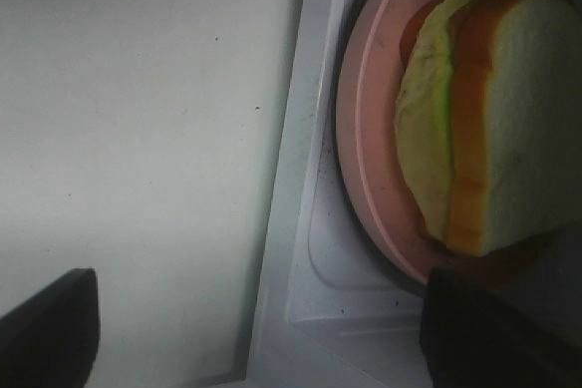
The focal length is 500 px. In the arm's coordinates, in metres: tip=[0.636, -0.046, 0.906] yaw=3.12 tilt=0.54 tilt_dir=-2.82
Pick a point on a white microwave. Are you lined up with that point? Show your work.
White microwave: pixel (357, 318)
Spot straight below the gripper: (102, 183)
Gap right in the image ~ 0.130 m
Gap up in the image ~ -0.084 m
Image right, in the arm's axes = (cos(yaw), sin(yaw)) = (cos(3.12), sin(3.12)) = (-1.000, 0.022)
Image up, in the arm's axes = (-sin(yaw), cos(yaw)) = (-0.022, -1.000)
Move = gap right * image right + gap up * image up = 0.130 * (-1.000, 0.022) + (-0.084) * (-0.022, -1.000) = (-0.128, 0.087) m
New position = tip + move = (0.636, -0.046) + (-0.128, 0.087) = (0.508, 0.041) m
Length of the move = sqrt((-0.128)**2 + 0.087**2) = 0.155 m
Lined up (within 0.02 m)? 0.155 >= 0.02, so no
